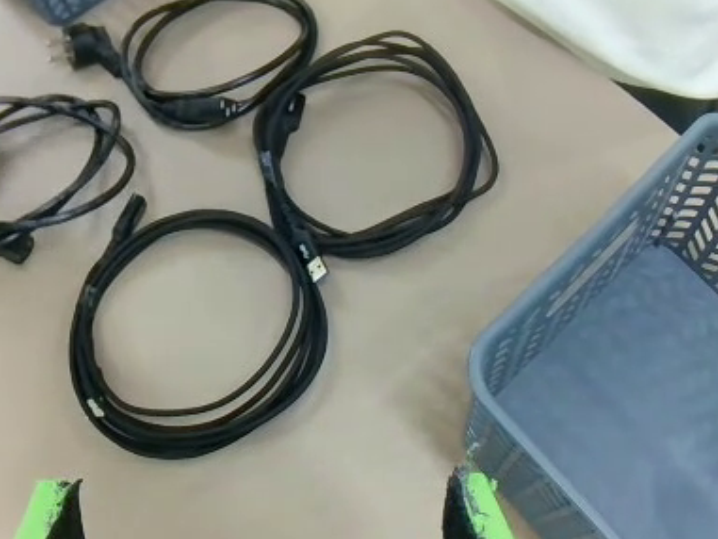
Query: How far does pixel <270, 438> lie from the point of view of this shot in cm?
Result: 39.5 centimetres
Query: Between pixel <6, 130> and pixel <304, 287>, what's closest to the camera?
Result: pixel <304, 287>
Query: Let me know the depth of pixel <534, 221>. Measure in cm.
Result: 45.5 centimetres
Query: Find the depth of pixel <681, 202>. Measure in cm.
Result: 38.9 centimetres
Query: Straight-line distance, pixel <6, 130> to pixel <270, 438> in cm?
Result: 34.4 centimetres
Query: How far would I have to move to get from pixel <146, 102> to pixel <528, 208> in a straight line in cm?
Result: 29.3 centimetres
